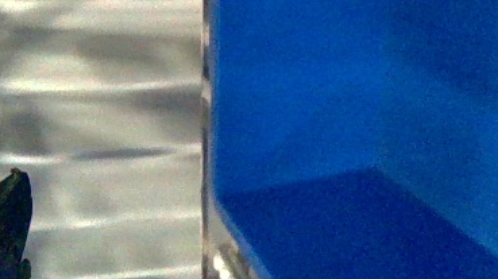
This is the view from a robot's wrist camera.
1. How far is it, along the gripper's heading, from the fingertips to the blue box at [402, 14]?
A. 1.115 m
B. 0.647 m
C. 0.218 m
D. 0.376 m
D
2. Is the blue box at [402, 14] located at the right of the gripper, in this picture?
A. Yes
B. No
A
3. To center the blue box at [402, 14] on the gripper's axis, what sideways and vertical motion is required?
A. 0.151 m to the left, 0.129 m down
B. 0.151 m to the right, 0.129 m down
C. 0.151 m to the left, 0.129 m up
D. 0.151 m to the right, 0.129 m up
B
